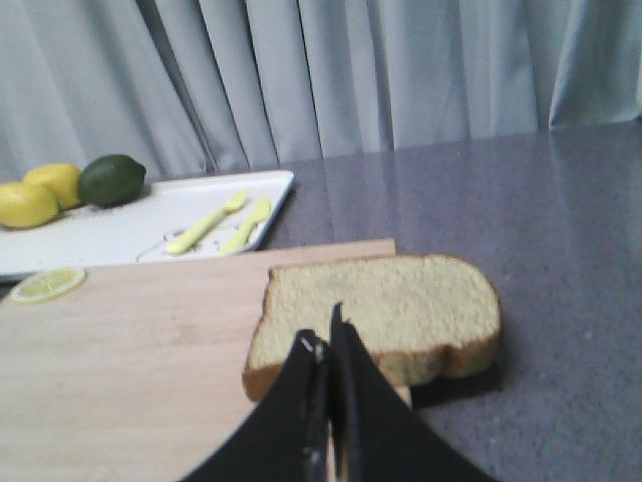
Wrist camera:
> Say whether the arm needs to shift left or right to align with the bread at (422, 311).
right
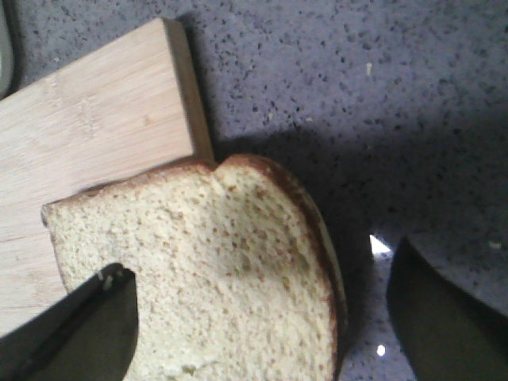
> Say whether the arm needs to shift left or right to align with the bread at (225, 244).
left
